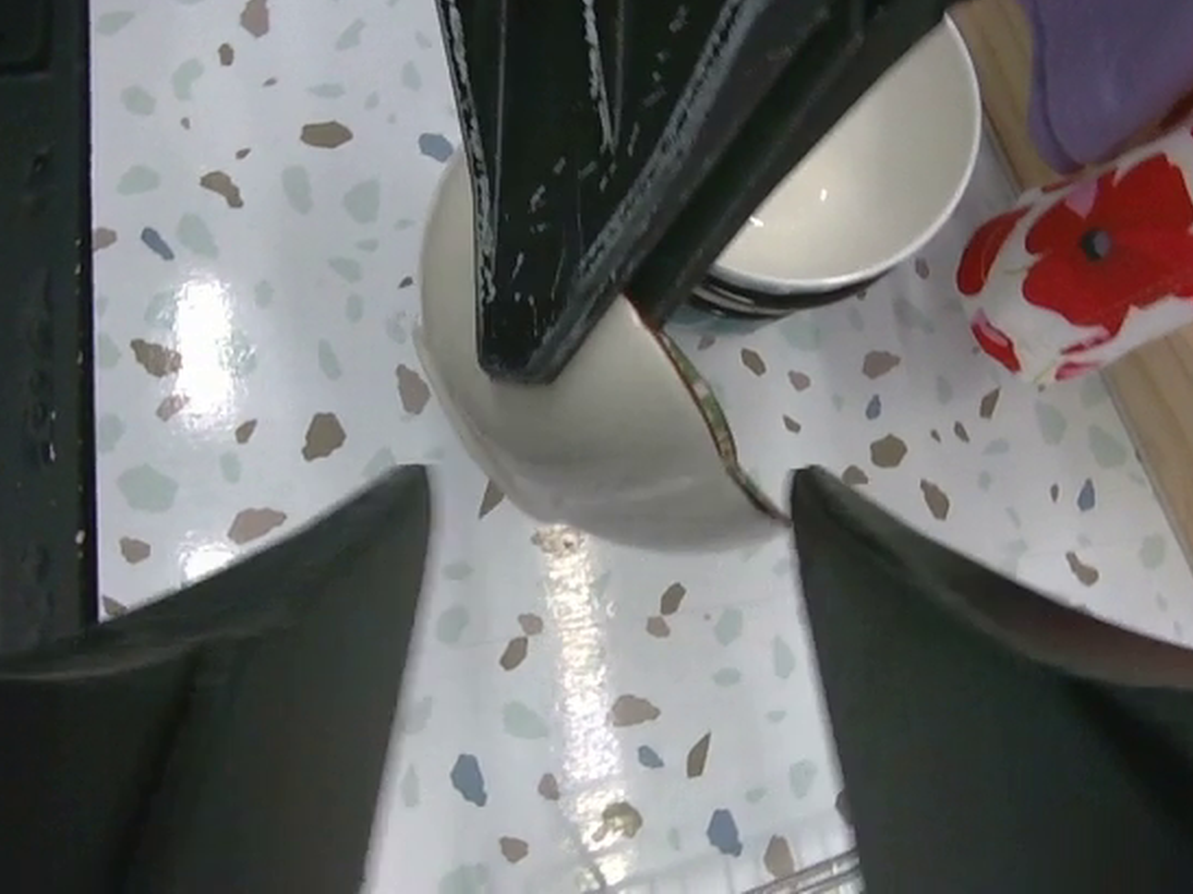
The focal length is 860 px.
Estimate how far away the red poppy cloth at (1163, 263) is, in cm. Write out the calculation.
Real span ~ 5.3 cm
Endpoints: (1112, 164), (1192, 319)
Span in the image = sqrt((1192 - 1112)**2 + (319 - 164)**2) = 174 px
Depth = focal length * real span / span in the image = 860 * 5.3 / 174 = 26.2 cm
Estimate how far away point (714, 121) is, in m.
0.106
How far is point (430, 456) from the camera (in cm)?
33.9
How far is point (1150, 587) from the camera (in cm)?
40.1
